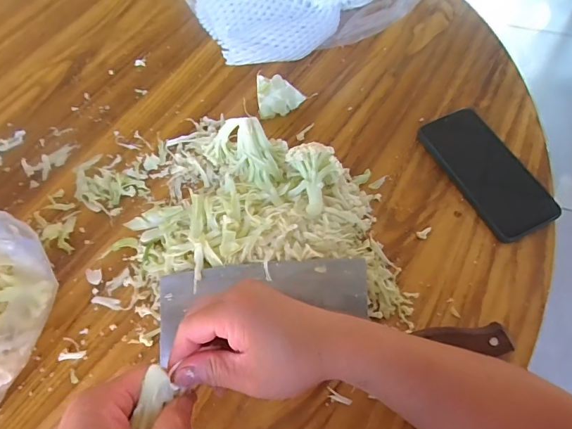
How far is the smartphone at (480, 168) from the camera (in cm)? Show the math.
Opposite edges: (442, 116), (535, 230)
Actual size parallel to the image plane ~ 15.8 cm
Apparent size = sqrt((535 - 442)**2 + (230 - 116)**2) = 147 px
Focal length ~ 400 px
Distance from the camera = focal length * actual size / apparent size = 400 * 15.8 / 147 = 43.0 cm
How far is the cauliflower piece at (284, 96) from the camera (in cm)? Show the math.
Opposite edges: (257, 98), (306, 98)
Actual size parallel to the image plane ~ 5.9 cm
Apparent size = 306 - 257 = 49 px
Distance from the camera = focal length * actual size / apparent size = 400 * 5.9 / 49 = 48.2 cm
